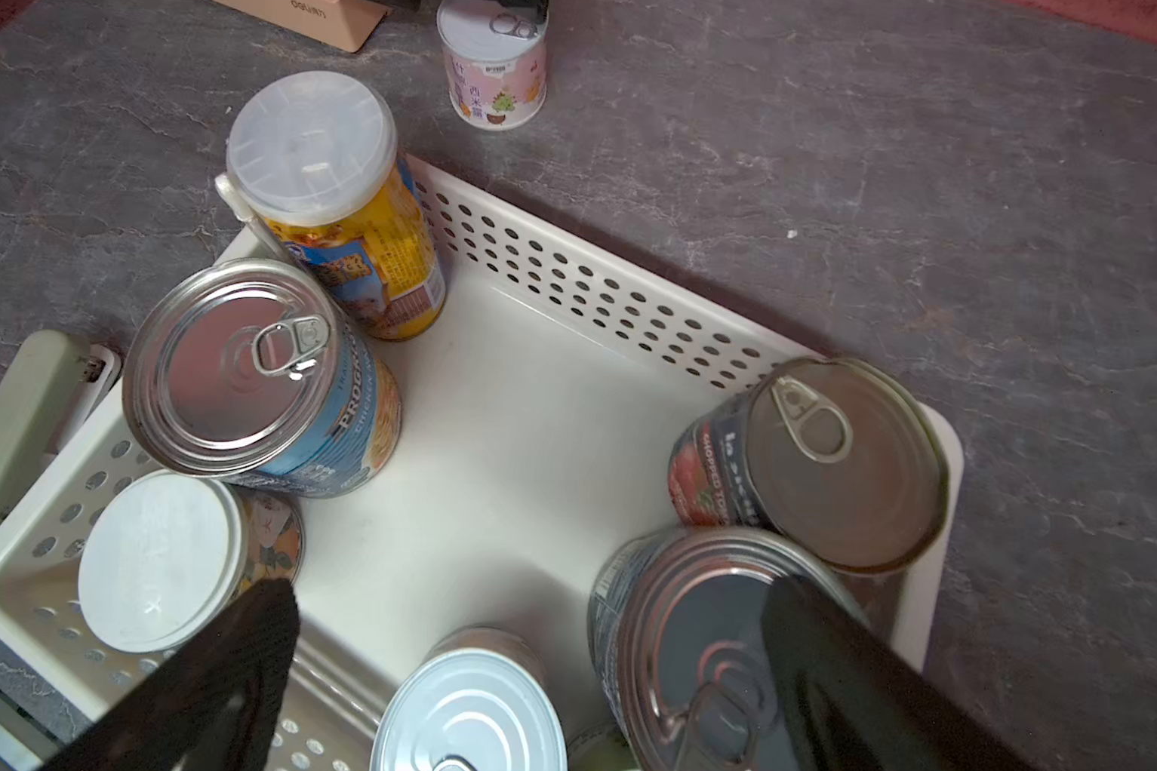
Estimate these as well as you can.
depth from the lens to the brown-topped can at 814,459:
0.188 m.
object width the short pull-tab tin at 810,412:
0.022 m.
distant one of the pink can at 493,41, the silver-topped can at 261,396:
The pink can.
